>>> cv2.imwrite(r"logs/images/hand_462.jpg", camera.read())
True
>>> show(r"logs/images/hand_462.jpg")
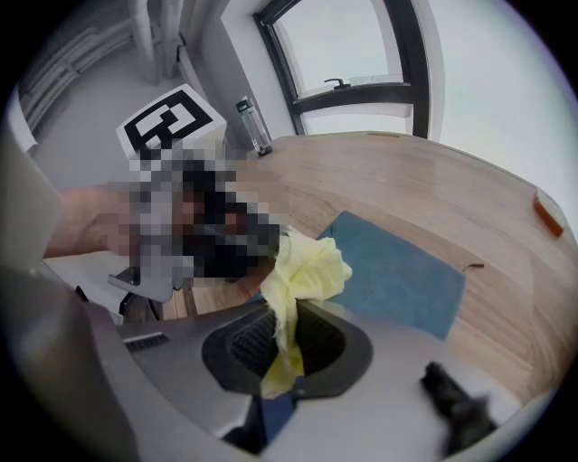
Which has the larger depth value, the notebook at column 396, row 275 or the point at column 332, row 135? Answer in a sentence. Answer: Measured from the camera, the farther of the notebook at column 396, row 275 and the point at column 332, row 135 is the point at column 332, row 135.
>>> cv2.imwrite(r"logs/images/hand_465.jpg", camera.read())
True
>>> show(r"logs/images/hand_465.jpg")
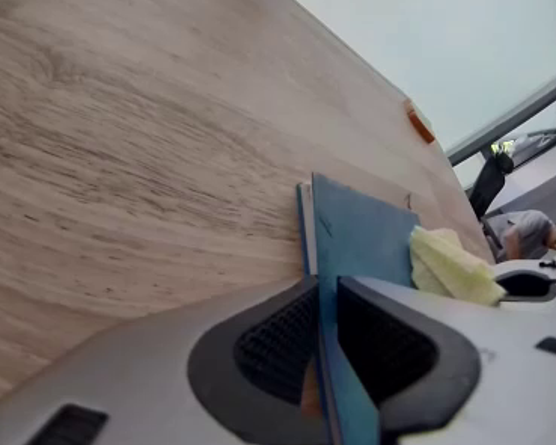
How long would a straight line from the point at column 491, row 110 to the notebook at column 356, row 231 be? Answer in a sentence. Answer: The distance of the point at column 491, row 110 from the notebook at column 356, row 231 is about 1.625 m.
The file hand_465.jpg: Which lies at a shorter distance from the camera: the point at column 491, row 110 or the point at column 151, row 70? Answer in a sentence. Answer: Out of the point at column 491, row 110 and the point at column 151, row 70, closest to the camera is the point at column 151, row 70.
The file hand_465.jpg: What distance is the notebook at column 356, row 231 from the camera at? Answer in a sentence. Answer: The notebook at column 356, row 231 is at a depth of 0.141 m.
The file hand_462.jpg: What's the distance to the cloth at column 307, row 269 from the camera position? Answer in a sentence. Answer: In camera coordinates, the cloth at column 307, row 269 has a depth of 0.110 m.
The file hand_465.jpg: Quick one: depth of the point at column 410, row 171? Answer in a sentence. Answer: The depth of the point at column 410, row 171 is 0.278 m.
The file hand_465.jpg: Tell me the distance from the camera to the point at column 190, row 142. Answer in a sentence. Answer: The distance between the camera and the point at column 190, row 142 comes out to 0.114 m.
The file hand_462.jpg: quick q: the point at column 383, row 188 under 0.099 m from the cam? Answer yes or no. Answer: no
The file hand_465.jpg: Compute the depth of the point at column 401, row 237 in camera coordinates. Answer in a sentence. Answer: The point at column 401, row 237 appears at a camera distance of 0.170 m.
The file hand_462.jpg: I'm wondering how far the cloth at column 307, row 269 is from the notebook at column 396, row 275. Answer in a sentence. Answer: From the notebook at column 396, row 275 to the cloth at column 307, row 269 it is 0.078 m.
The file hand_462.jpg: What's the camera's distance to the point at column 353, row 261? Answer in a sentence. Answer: The photo places the point at column 353, row 261 at a depth of 0.119 m.
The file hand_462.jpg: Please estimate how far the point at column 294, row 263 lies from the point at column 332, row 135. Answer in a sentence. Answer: distance from the point at column 294, row 263 to the point at column 332, row 135 is roughly 0.595 m
